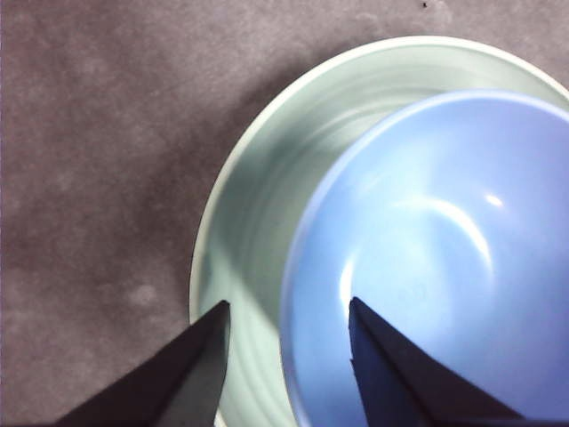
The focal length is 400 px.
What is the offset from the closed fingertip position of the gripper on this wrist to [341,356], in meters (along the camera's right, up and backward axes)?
(0.017, -0.022, -0.023)

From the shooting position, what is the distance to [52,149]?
15.2 centimetres

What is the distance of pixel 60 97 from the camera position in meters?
0.15

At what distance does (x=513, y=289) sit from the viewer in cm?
17.1

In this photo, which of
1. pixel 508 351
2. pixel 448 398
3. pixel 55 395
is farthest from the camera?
pixel 508 351

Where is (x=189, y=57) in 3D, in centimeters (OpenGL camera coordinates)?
(-4.2, 6.4, -16.6)

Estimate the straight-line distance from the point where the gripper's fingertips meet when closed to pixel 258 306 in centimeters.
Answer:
3.5

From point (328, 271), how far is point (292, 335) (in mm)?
46

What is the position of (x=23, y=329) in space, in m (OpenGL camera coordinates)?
(-0.096, -0.042, -0.146)

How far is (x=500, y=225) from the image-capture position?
0.17 metres

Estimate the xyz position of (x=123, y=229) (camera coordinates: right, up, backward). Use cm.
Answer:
(-6.5, -0.6, -15.6)

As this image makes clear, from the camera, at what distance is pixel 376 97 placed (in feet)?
0.55

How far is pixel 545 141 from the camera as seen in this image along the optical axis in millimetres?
140

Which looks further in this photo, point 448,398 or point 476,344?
point 476,344

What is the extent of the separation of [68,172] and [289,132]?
8.5 cm

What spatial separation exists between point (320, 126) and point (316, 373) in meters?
0.09

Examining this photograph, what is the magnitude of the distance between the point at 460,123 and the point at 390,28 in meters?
0.08

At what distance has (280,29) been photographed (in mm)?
175

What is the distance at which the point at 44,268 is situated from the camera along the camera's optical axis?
0.15 metres

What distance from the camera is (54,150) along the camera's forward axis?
0.15 metres

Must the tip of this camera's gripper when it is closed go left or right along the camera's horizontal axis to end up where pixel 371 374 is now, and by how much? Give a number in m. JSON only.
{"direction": "right", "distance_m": 0.018}

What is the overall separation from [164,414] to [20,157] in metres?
0.12

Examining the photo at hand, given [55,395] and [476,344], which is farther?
[476,344]

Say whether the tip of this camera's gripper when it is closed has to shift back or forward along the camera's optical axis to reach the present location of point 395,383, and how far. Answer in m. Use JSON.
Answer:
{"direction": "back", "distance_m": 0.041}

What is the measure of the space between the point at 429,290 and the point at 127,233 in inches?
4.95

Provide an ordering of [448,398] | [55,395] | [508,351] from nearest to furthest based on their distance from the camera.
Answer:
[448,398], [55,395], [508,351]
